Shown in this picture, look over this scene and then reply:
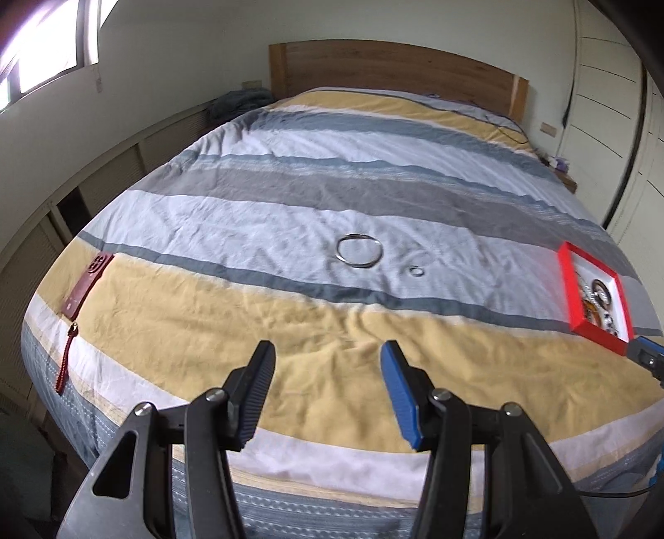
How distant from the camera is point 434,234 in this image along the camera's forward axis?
1.334 feet

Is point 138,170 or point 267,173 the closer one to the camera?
point 267,173

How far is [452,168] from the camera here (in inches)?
24.66

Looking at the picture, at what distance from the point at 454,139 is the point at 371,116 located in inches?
16.16

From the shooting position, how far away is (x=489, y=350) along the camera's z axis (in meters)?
0.26

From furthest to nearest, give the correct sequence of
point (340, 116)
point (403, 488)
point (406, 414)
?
1. point (340, 116)
2. point (403, 488)
3. point (406, 414)

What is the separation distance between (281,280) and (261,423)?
0.604ft

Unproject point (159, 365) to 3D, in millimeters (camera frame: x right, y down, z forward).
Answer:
(-201, 102, 243)

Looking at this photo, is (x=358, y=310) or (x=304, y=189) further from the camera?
(x=304, y=189)

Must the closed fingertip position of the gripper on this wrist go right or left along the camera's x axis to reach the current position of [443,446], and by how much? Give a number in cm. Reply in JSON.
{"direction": "right", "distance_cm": 3.1}

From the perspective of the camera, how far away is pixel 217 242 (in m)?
0.39

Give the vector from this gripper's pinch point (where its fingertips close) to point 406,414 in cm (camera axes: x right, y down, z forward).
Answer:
(2.5, 0.9, -5.9)

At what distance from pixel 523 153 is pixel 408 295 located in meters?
1.33

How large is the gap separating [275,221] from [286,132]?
617 mm

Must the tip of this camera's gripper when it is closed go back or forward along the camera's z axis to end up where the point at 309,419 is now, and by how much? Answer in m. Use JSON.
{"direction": "forward", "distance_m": 0.090}

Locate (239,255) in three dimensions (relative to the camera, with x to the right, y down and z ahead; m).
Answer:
(-0.134, -0.036, 0.367)

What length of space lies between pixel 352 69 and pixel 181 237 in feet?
5.43

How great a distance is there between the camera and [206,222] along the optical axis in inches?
16.67

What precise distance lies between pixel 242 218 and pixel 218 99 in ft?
5.60

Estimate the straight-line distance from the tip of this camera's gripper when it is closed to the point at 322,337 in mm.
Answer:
153

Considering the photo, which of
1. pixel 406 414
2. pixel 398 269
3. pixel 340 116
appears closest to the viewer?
pixel 406 414

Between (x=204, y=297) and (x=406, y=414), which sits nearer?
(x=406, y=414)

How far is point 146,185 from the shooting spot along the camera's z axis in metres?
0.53

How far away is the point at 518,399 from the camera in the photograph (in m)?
0.21

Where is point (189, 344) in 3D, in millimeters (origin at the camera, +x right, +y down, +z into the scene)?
(-167, 78, 266)

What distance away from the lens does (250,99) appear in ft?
4.62

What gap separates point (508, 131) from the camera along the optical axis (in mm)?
1036
